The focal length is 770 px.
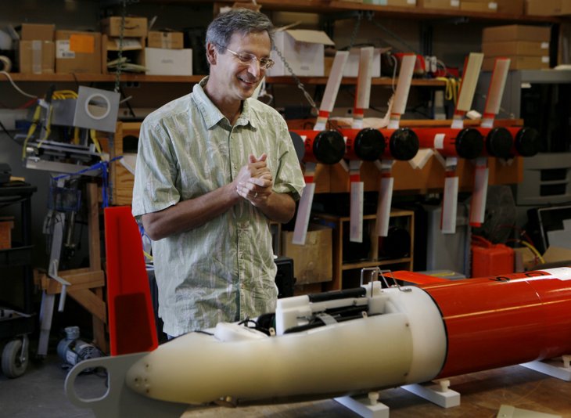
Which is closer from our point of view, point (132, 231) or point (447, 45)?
point (132, 231)

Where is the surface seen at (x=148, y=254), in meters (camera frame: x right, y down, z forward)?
(-0.58, 0.19, 3.24)

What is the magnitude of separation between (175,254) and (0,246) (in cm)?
193

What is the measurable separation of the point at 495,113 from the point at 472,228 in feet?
3.00

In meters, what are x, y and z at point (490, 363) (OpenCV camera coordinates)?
(0.45, 0.34, 1.68)

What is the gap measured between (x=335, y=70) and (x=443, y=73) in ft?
5.00

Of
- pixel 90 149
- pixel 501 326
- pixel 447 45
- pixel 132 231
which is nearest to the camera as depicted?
pixel 132 231

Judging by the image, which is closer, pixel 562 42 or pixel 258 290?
pixel 258 290

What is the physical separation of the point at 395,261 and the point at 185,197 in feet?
8.46

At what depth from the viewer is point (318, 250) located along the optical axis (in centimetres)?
389

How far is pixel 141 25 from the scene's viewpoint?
3.77 m

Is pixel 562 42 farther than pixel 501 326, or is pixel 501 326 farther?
pixel 562 42

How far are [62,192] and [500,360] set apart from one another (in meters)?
2.48

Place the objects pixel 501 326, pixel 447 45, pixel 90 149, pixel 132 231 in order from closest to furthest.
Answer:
pixel 132 231, pixel 501 326, pixel 90 149, pixel 447 45

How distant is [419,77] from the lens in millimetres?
4742

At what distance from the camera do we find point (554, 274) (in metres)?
1.92

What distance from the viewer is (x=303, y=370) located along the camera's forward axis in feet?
4.69

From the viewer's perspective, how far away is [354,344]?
4.84 feet

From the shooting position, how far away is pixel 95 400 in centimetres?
133

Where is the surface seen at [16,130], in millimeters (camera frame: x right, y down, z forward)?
(-1406, -410, 4000)

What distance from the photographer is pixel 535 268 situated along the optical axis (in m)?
2.45

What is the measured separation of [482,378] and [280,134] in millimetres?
764

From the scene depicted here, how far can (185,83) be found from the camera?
4.39 meters
